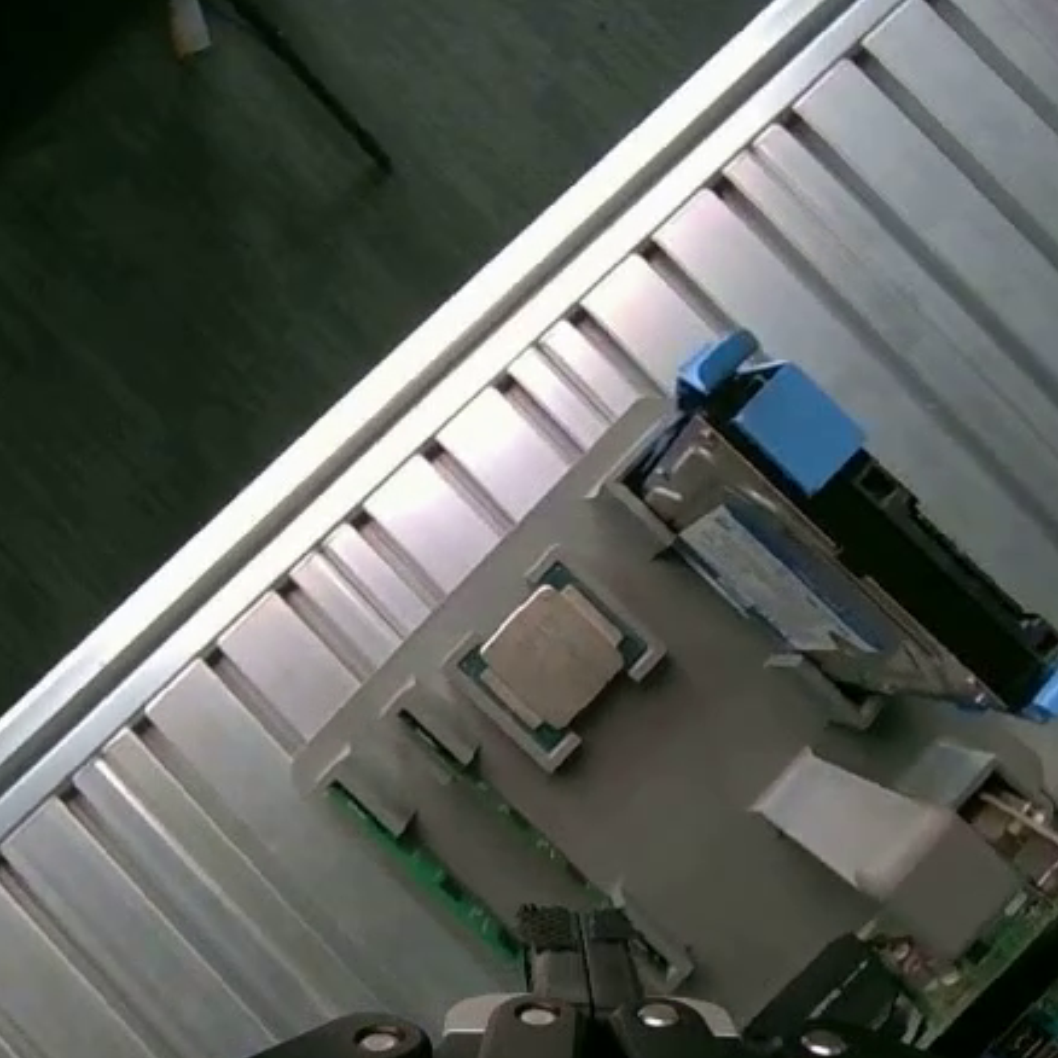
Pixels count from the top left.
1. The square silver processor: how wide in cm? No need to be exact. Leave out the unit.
5
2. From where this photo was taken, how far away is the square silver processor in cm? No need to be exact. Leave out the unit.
36
